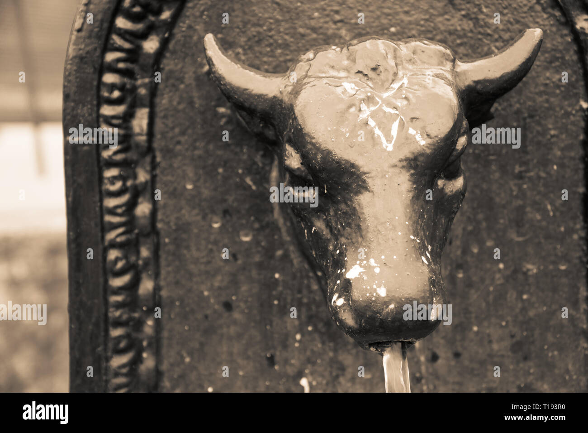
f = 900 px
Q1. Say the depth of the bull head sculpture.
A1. About 53.9cm.

